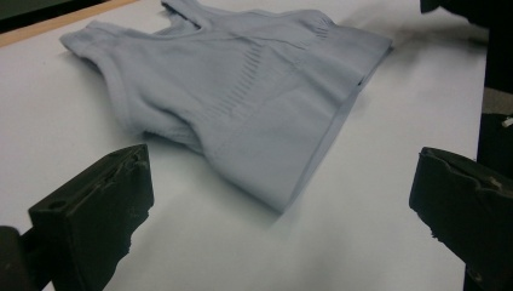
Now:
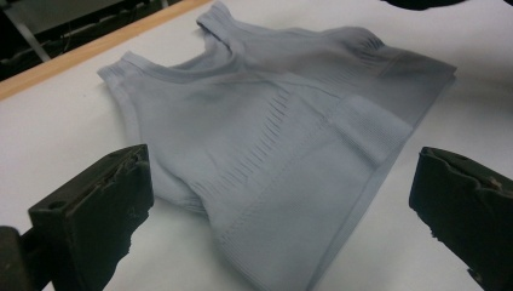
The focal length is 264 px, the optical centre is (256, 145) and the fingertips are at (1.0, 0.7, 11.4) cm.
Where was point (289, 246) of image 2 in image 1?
[274, 163]
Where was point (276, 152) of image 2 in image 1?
[254, 91]
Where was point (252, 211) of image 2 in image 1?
[239, 134]
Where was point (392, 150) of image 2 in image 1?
[352, 91]
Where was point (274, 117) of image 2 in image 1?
[249, 64]
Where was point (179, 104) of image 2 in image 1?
[158, 56]
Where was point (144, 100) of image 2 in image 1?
[121, 52]
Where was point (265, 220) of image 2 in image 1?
[251, 141]
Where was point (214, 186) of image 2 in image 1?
[202, 114]
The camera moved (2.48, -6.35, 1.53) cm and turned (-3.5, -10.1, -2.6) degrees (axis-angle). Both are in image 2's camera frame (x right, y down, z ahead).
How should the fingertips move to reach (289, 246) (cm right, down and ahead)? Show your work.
Same point in image 1: (274, 163)
Lens distortion: small
Corrected for the turn = (274, 163) rotated by (3.5, 10.1, 2.6) degrees = (321, 149)
Disparity in y = 149 − 246 = -97 px
Pixels from centre = 149 − 145 = 4 px
Depth = (focal length × move down − pixels from centre × move ahead) ÷ disparity = (264 × (-6.35) − 4 × 1.53) ÷ (-97) = (-1676.4 − 6.12) ÷ (-97) = -1682.52 ÷ (-97) = 17.3 cm
Right of the camera = (x − centre x) × depth ÷ focal length = (289 − 256) × 17.3 ÷ 264 = 2.2 cm
Down from the camera = (y − centre y) × depth ÷ focal length = (246 − 145) × 17.3 ÷ 264 = 6.6 cm
From the fingertips = (right, down, depth) − fingertips = (2.2, 6.6, 17.3) − (1.0, 0.7, 11.4) = (1.2, 5.9, 5.9) cm
Between the fingers? no
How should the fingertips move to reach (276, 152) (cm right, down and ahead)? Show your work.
Same point in image 1: (254, 91)
Lens distortion: small
Corrected for the turn = (254, 91) rotated by (3.5, 10.1, 2.6) degrees = (304, 74)
Disparity in y = 74 − 152 = -78 px
Pixels from centre = 74 − 145 = -71 px
Depth = (focal length × move down − pixels from centre × move ahead) ÷ disparity = (264 × (-6.35) − (-71) × 1.53) ÷ (-78) = (-1676.4 − (-108.63)) ÷ (-78) = -1567.77 ÷ (-78) = 20.1 cm
Right of the camera = (x − centre x) × depth ÷ focal length = (276 − 256) × 20.1 ÷ 264 = 1.5 cm
Down from the camera = (y − centre y) × depth ÷ focal length = (152 − 145) × 20.1 ÷ 264 = 0.5 cm
From the fingertips = (right, down, depth) − fingertips = (1.5, 0.5, 20.1) − (1.0, 0.7, 11.4) = (0.5, -0.2, 8.7) cm
Between the fingers? no
